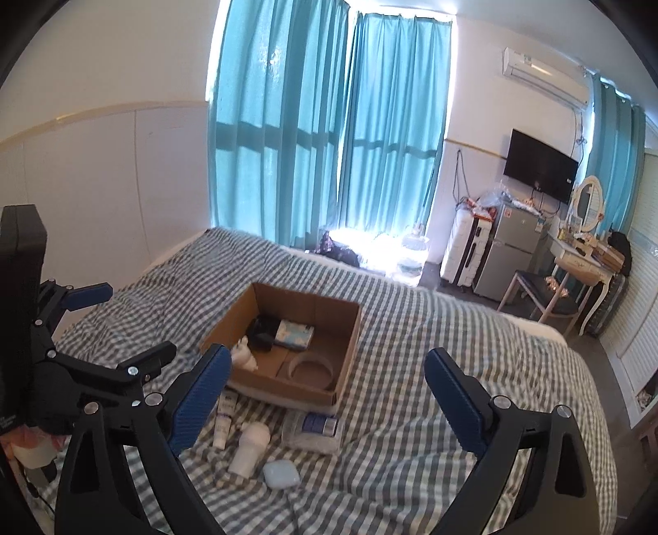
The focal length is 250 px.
- In the actual world, point column 320, row 353 is how far from point column 450, row 229? In cm, please. Digits only.
= 206.3
- Which sits further from the lens, the wrapped pack located at column 314, row 430 or point column 265, row 237?
= point column 265, row 237
- Tell me the distance from the viewpoint to point column 431, row 447. In cm, please. Digits only.
= 27.5
- Checking: how far is point column 320, row 353 from my camera right now? In cm, please. Digits only.
= 47.2
- Is point column 450, row 229 less than 500 cm out from the lens? Write 1 for yes and 0 for no.
= 1
- Let me know the depth of point column 300, row 445. In cm, please. Digits only.
= 31.1
- At what distance from the camera does point column 467, row 127 appear? In cm, please. Digits only.
= 164.2
